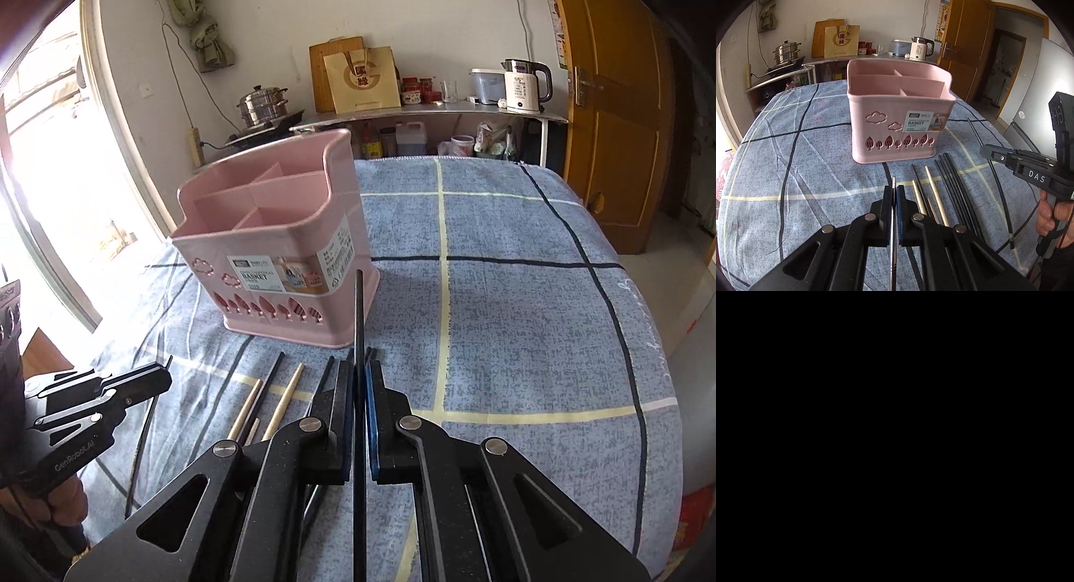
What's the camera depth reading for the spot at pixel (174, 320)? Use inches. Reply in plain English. The camera is 11.2 inches from the spot at pixel (174, 320).
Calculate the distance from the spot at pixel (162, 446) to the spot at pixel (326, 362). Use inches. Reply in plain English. Looks like 6.7 inches.
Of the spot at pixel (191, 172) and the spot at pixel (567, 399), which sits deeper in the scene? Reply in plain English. The spot at pixel (191, 172) lies farther out.
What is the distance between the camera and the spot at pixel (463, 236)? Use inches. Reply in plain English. It's roughly 11.0 inches from the lens.
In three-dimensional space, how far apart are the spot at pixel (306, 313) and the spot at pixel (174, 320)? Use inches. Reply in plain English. It's about 8.0 inches.
